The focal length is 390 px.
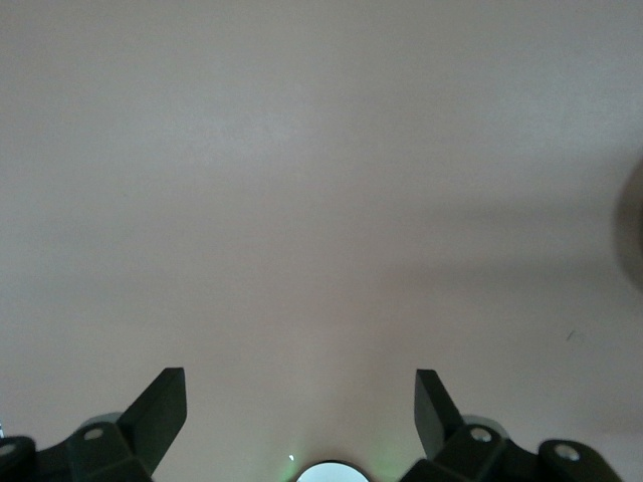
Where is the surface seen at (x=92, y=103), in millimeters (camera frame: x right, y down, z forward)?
(-364, -223, 607)

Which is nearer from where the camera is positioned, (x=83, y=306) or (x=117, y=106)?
(x=117, y=106)

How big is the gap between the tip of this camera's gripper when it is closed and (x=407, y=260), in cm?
47.0

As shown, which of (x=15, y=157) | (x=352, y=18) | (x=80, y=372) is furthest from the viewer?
(x=80, y=372)

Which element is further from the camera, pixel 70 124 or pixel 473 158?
pixel 70 124

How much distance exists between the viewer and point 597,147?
0.554 metres

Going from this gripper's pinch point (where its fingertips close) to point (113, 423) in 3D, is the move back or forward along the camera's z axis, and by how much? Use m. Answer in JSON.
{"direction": "back", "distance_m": 0.050}

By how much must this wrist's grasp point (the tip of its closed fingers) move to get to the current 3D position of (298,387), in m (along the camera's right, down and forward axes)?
(-0.034, 0.183, 0.508)

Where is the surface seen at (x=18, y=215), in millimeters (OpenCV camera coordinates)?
(-521, -51, 656)

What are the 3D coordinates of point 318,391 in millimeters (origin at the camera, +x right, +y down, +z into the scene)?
(-10, 252, 670)

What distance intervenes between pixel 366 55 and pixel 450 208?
0.255 metres

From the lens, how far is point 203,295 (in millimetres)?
655

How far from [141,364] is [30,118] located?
0.446 m

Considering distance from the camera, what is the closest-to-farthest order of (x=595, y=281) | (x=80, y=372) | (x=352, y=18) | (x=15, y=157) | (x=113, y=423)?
(x=113, y=423) → (x=352, y=18) → (x=595, y=281) → (x=15, y=157) → (x=80, y=372)

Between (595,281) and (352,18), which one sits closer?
(352,18)

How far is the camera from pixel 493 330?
0.621 meters

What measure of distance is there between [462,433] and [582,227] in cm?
59.1

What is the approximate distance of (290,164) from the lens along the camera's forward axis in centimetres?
59.7

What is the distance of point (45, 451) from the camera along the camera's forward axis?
0.107 metres

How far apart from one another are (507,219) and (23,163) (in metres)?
0.781

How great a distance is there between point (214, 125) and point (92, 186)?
23.2cm

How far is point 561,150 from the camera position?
55.9 centimetres

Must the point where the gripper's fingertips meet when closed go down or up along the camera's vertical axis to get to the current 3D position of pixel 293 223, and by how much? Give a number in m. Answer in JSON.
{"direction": "up", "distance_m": 0.097}

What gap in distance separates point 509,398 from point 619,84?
0.498 m

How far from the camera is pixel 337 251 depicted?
2.028 ft

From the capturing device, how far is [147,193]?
0.628 m

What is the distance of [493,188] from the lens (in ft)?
1.895
